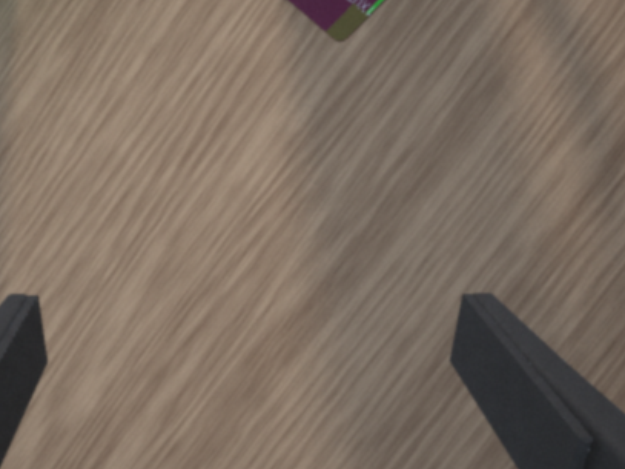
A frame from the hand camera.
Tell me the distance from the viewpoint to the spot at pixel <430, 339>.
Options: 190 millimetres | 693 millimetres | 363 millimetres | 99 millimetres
190 millimetres
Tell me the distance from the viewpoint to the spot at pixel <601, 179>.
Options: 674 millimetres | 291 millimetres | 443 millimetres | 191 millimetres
191 millimetres
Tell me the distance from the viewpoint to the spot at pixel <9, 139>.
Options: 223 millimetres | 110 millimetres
223 millimetres
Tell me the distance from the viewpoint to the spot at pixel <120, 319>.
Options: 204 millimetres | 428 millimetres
204 millimetres
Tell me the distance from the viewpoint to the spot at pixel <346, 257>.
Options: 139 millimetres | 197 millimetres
197 millimetres
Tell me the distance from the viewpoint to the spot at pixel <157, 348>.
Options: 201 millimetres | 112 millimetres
201 millimetres
